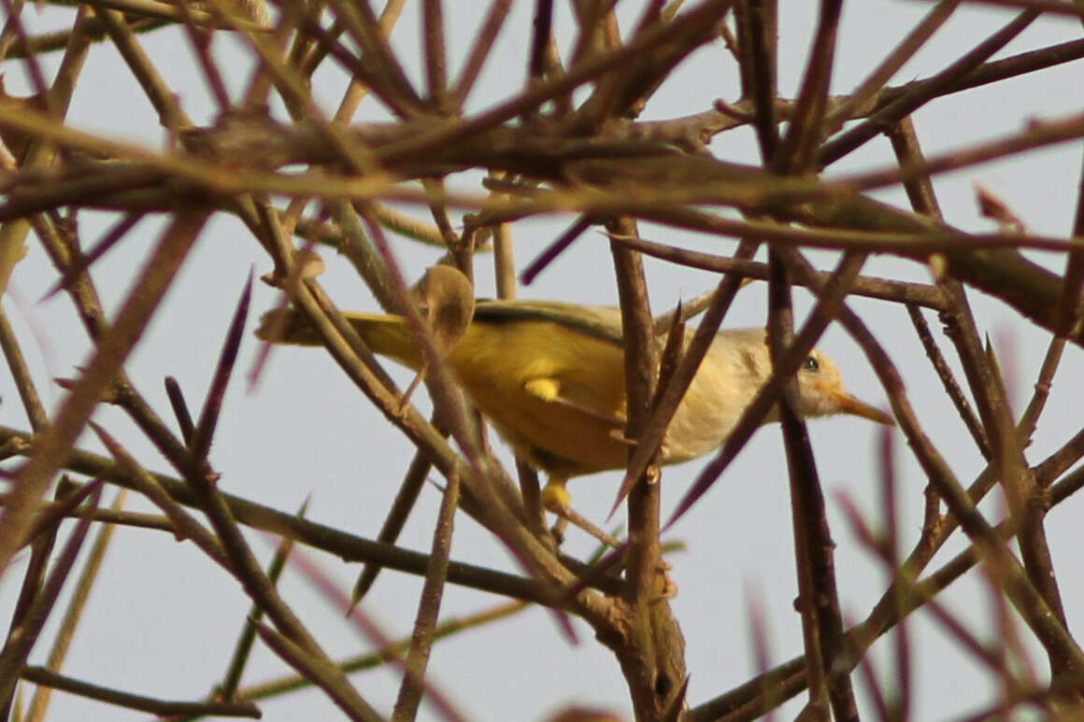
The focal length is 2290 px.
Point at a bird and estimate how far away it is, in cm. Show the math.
Position in the image: (573, 375)
Edge pixels: (260, 322), (889, 422)
Size in the image = sqrt((889 - 260)**2 + (422 - 322)**2) = 637 px
Physical size ~ 13.0 cm
Distance = focal length * physical size / size in the image = 2290 * 13.0 / 637 = 46.7 cm
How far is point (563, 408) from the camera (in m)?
0.46
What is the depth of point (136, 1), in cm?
29.9
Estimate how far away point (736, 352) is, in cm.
50.9
